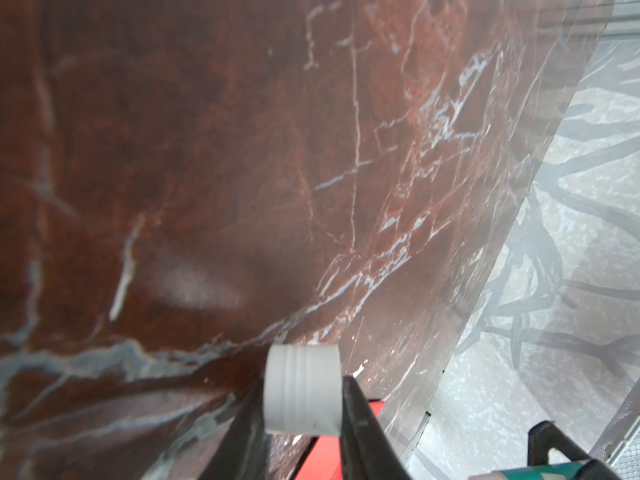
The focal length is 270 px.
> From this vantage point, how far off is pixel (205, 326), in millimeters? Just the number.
68
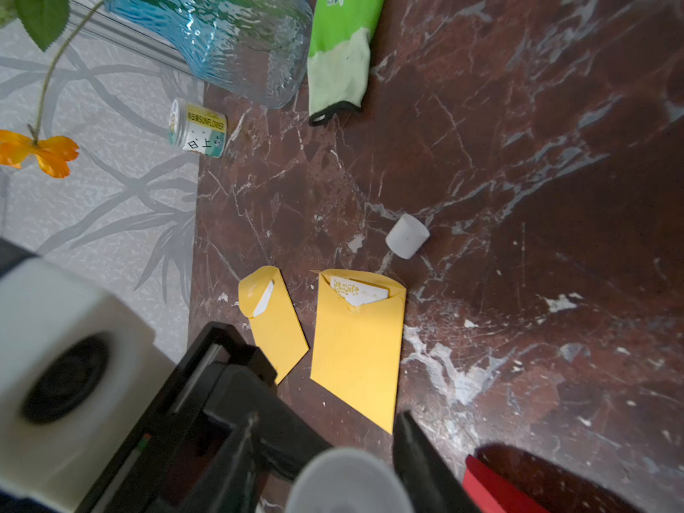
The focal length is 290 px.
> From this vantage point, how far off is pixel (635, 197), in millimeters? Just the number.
145
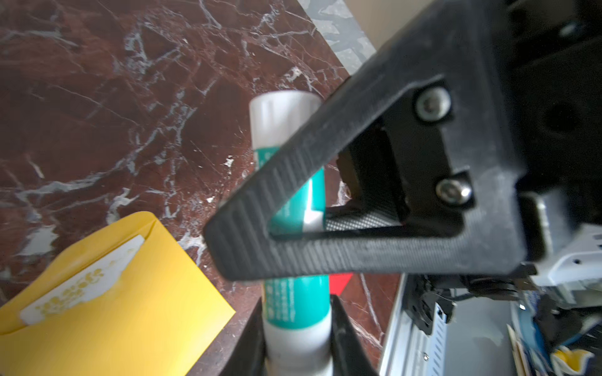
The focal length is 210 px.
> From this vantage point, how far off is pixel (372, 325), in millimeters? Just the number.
293
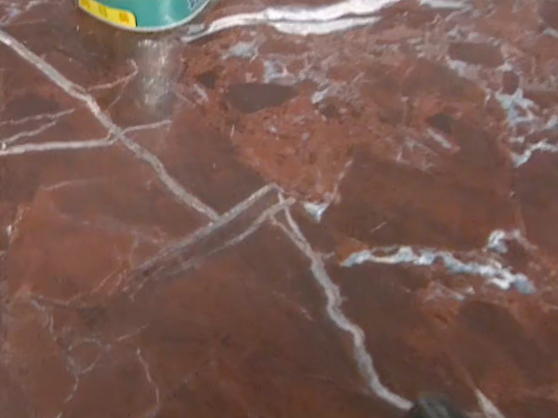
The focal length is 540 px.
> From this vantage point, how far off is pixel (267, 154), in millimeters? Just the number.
209
